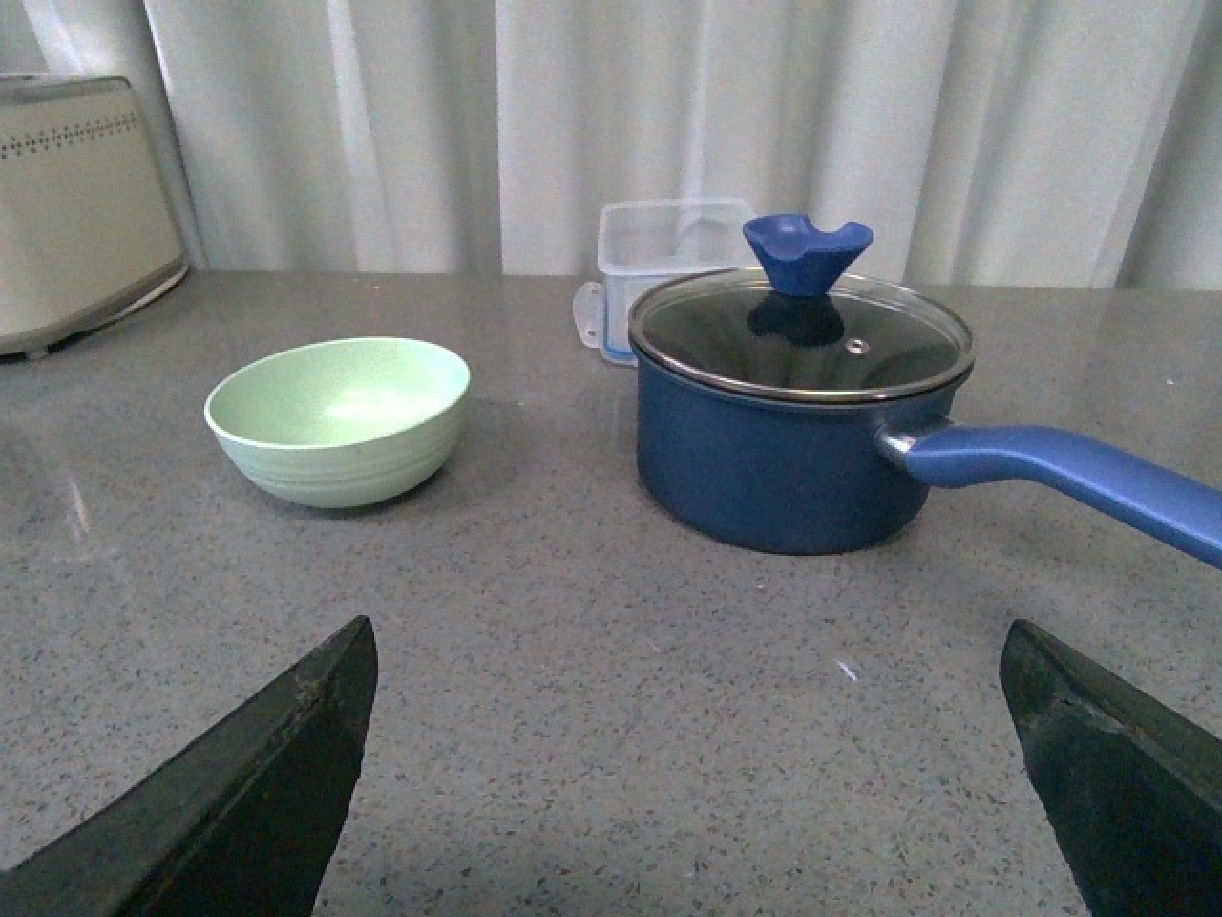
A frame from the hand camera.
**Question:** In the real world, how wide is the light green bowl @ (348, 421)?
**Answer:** Approx. 12.2 cm.

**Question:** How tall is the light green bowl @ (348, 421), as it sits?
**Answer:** Approx. 5.7 cm.

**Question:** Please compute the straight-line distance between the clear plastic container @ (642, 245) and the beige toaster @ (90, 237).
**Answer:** Approx. 46.7 cm.

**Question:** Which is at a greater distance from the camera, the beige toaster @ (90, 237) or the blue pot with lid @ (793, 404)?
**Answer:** The beige toaster.

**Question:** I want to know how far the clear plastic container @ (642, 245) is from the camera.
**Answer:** Approx. 72.8 cm.

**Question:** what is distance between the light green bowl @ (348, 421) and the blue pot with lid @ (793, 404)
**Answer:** Approx. 26.9 cm.

